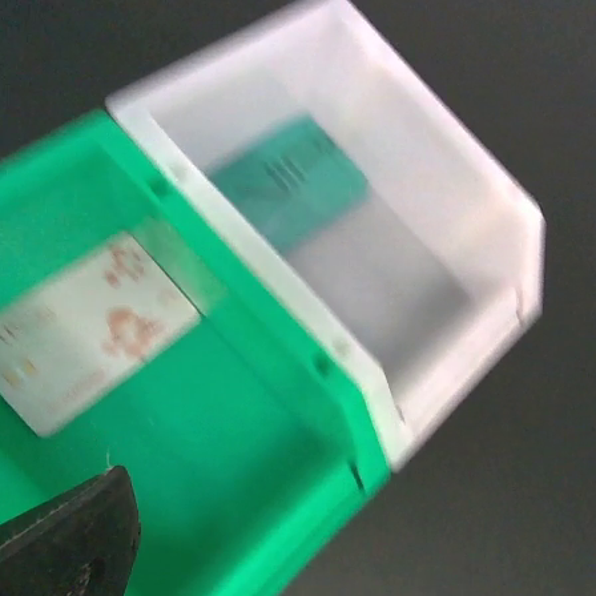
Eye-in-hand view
To center on the white bin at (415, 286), the arm must translate right.
Projected onto the approach axis, the distance from the fingertips to the pale VIP card at (55, 351) comes to 130 millimetres.
For the fingertips to be even with the teal VIP card at (294, 182), the arm must advance 215 millimetres.
The approach-axis offset between the TCP and the white bin is 203 millimetres.
The horizontal and vertical correction to target the teal VIP card at (294, 182) is 46 millimetres to the left and 18 millimetres up.
To line the gripper up with the pale VIP card at (55, 351), it needs to move 146 millimetres to the left.
